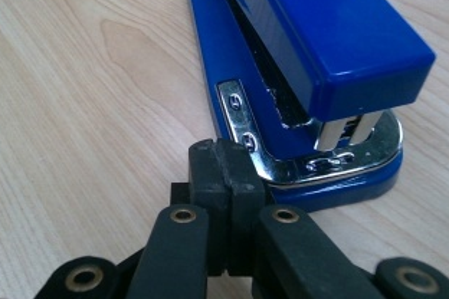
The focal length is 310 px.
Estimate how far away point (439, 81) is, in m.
0.124
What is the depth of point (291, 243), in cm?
6.2
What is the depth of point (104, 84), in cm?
14.6
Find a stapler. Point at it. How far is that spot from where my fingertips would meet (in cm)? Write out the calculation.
Where the fingertips would meet: at (215, 168), depth ≈ 11.2 cm
Stapler: at (317, 59), depth ≈ 7.8 cm
Forward = object depth - fingertip depth = 7.8 - 11.2 = -3.4 cm
Right of the fingertips ≈ 2.3 cm
Down from the fingertips ≈ -2.9 cm
Straight-line distance = √(forward² + right² + down²) = √((-3.4)² + 2.3² + (-2.9)²) = 5.0 cm
